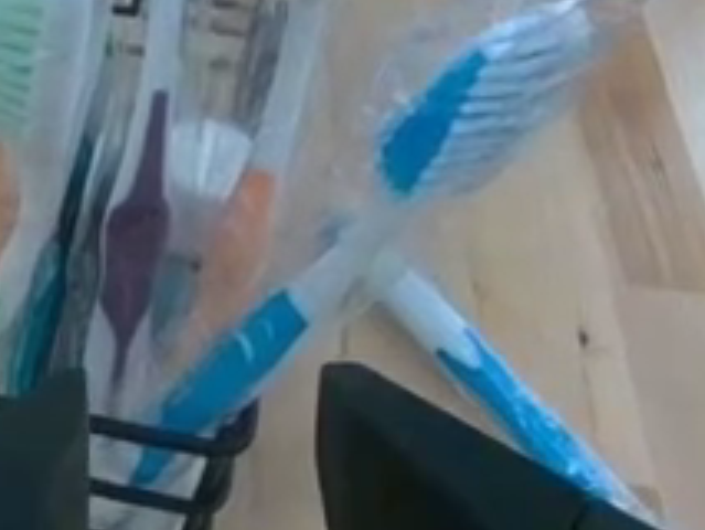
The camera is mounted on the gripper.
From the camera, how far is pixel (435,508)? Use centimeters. About 8 centimeters from the camera.
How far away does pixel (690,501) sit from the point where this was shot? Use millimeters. Roughly 329 millimeters.
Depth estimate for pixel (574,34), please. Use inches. Looks like 5 inches.
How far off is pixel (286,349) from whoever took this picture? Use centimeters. It's about 17 centimeters away.
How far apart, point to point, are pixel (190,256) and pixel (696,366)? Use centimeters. Approximately 22 centimeters.
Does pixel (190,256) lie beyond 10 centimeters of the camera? Yep.
